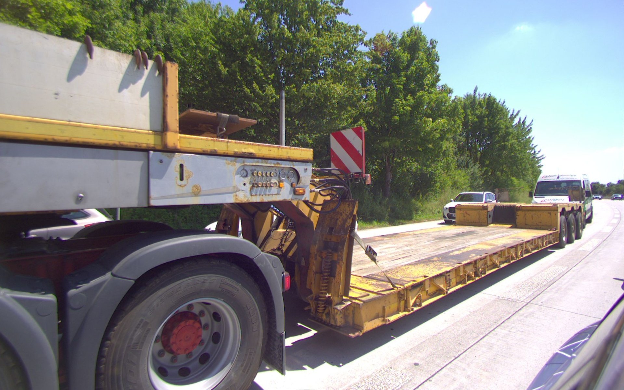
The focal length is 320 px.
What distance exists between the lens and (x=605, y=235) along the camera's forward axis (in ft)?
36.1

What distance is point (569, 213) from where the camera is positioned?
9402mm

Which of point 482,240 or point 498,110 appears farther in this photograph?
point 498,110

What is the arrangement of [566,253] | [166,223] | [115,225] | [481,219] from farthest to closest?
[481,219]
[566,253]
[166,223]
[115,225]

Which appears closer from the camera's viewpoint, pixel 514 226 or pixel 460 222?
pixel 514 226

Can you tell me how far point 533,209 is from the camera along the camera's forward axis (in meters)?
8.97

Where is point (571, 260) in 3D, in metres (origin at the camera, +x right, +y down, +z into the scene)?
(5.77, 1.45, 7.06)

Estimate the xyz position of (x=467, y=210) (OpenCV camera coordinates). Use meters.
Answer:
(5.10, 0.58, 10.30)

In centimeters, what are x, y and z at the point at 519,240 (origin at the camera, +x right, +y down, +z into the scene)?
(401, 90, 612)

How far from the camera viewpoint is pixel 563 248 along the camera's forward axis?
8.57 m

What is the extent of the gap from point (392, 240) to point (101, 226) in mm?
5108

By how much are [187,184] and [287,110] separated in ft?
4.09

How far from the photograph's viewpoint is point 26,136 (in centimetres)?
165

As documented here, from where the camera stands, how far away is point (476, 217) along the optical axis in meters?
10.1

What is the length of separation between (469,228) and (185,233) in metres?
7.39

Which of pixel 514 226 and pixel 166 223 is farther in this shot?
pixel 514 226

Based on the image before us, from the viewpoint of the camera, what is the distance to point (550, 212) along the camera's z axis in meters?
8.72

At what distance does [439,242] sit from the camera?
613 centimetres

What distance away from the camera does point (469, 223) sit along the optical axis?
10.3 meters

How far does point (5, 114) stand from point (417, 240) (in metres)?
6.33

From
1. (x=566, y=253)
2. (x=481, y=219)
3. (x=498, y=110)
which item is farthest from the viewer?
(x=498, y=110)

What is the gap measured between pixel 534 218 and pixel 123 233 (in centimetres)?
995

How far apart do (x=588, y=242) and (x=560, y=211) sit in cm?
113
